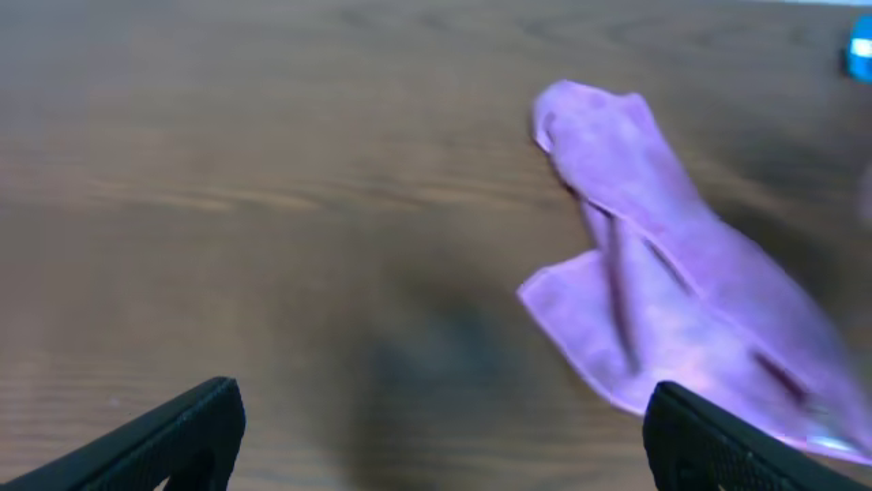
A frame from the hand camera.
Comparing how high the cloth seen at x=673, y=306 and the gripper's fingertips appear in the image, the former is higher.
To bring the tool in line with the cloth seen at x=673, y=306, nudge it right.
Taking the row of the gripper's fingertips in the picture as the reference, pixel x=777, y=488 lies below it.
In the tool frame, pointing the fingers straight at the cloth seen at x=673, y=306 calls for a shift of 6 inches to the right and 3 inches down.
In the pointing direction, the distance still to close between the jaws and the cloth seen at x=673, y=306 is 6 inches.
